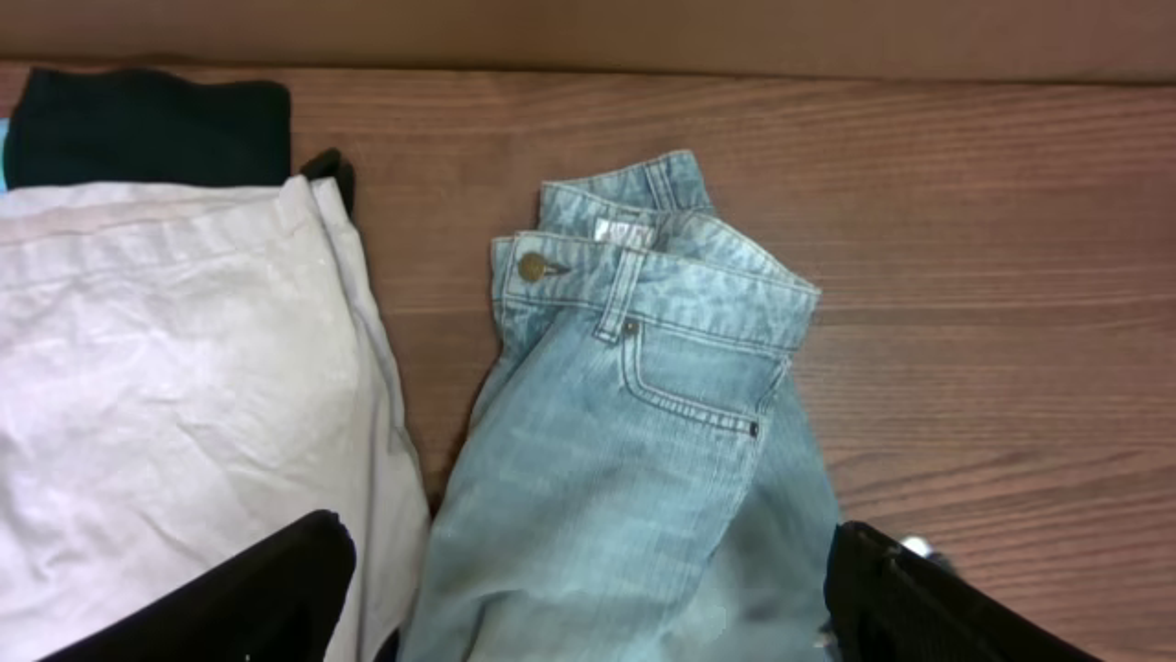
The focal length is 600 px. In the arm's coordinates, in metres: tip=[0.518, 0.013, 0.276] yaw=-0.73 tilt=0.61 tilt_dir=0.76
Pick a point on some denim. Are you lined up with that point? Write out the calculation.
Denim: at (590, 466)
Where the gripper would land if it went straight down: (562, 462)
Error right in the picture ≈ 0.015 m
Error up in the picture ≈ -0.002 m
Picture right, in the arm's axes = (cos(yaw), sin(yaw)) = (cos(-0.73), sin(-0.73)) = (0.745, -0.667)
Picture up, in the arm's axes = (-sin(yaw), cos(yaw)) = (0.667, 0.745)
Move = error right · picture right + error up · picture up = 0.015 · (0.745, -0.667) + (-0.002) · (0.667, 0.745) = (0.010, -0.011) m
Target = tip + move = (0.518, 0.013) + (0.010, -0.011) = (0.528, 0.002) m
Length of the move = √(0.010² + (-0.011)²) = 0.015 m
Lined up (within 0.02 m)? 0.015 < 0.02, so yes
